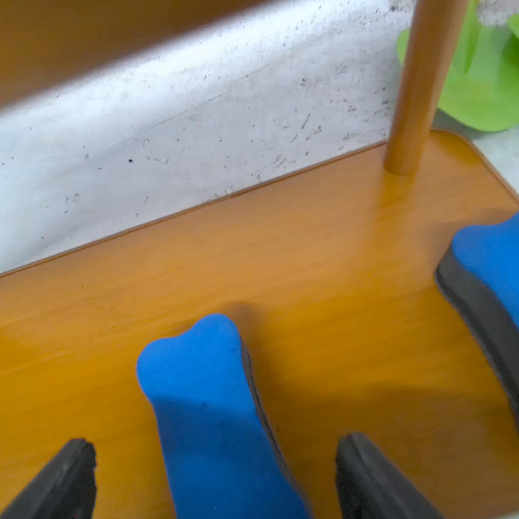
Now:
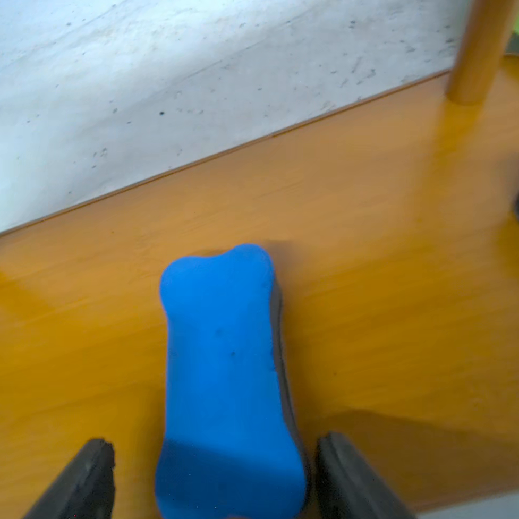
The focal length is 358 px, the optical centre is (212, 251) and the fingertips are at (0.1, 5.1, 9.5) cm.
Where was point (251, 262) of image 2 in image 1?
[219, 333]
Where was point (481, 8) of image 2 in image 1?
[409, 86]
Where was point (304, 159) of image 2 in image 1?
[258, 217]
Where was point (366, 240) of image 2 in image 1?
[314, 300]
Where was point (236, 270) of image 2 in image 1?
[207, 344]
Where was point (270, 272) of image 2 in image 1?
[237, 338]
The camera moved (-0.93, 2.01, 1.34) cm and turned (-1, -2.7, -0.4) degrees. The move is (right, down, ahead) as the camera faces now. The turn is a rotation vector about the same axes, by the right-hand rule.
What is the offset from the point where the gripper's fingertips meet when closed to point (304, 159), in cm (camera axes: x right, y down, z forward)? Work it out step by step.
Match in image 1: (258, 217)
Lens distortion: small
Without the rotation = (258, 217) rotated by (1, 2.7, 0.4) degrees = (276, 211)
Parallax in y = 211 - 159 = 52 px
Pixels from centre = 211 - 251 = -40 px
Depth = (focal length * move down - pixels from centre * move ahead) / parallax = (358 * 2.01 - (-40) * 1.34) / 52 = (719.58 - (-53.6)) / 52 = 773.18 / 52 = 14.9 cm
Right of the camera ≈ 3.8 cm
Down from the camera ≈ -3.6 cm
From the fingertips = (right, down, depth) - fingertips = (3.8, -3.6, 14.9) - (0.1, 5.1, 9.5) = (3.7, -8.7, 5.4) cm
Between the fingers? no
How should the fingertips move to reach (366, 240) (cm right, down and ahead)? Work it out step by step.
Match in image 1: (314, 300)
Lens distortion: small
Without the rotation = (314, 300) rotated by (1, 2.7, 0.4) degrees = (332, 295)
Parallax in y = 295 - 240 = 55 px
Pixels from centre = 295 - 251 = 44 px
Depth = (focal length * move down - pixels from centre * move ahead) / parallax = (358 * 2.01 - 44 * 1.34) / 55 = (719.58 - 58.96) / 55 = 660.62 / 55 = 12.0 cm
Right of the camera = (x - centre x) * depth / focal length = (366 - 212) * 12.0 / 358 = 5.2 cm
Down from the camera = (y - centre y) * depth / focal length = (240 - 251) * 12.0 / 358 = -0.4 cm
From the fingertips = (right, down, depth) - fingertips = (5.2, -0.4, 12.0) - (0.1, 5.1, 9.5) = (5.1, -5.5, 2.5) cm
Between the fingers? no
